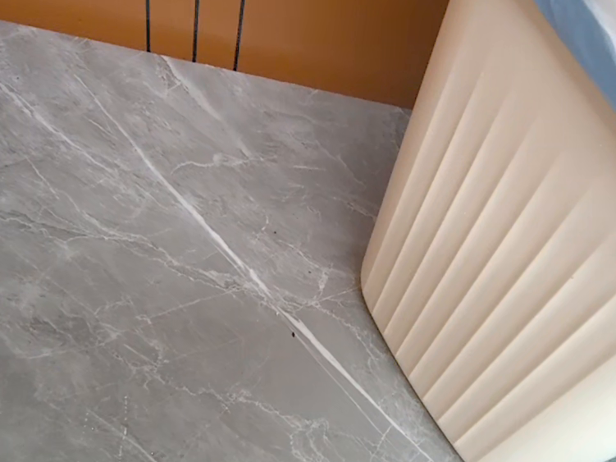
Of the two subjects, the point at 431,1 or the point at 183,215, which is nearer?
the point at 183,215

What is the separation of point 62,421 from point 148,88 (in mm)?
264

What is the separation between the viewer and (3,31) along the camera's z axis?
0.476 metres

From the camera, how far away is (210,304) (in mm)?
364

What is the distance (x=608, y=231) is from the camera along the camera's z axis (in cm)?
19.5

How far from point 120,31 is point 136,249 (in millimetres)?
211

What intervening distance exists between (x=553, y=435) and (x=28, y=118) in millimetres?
396

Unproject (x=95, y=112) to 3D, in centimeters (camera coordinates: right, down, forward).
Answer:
(-15.5, -7.8, 44.6)

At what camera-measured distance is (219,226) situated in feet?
1.324

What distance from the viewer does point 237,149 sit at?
0.455 meters

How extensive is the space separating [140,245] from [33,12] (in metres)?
0.227

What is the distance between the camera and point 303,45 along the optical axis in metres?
0.513

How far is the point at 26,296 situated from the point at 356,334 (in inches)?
7.92

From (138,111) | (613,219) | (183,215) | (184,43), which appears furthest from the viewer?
(184,43)

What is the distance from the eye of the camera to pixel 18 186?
388 mm

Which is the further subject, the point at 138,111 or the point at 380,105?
the point at 380,105

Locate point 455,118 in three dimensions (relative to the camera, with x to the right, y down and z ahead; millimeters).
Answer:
(69, -47, 258)

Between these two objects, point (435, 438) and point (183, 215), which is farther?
point (183, 215)

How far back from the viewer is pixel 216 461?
11.87 inches

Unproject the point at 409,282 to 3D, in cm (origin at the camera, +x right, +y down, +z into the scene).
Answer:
(6.1, 3.0, 32.3)

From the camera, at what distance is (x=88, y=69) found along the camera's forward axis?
0.471 meters

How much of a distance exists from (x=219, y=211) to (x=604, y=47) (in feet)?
0.952

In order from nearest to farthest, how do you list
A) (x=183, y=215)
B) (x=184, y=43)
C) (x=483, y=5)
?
(x=483, y=5) < (x=183, y=215) < (x=184, y=43)
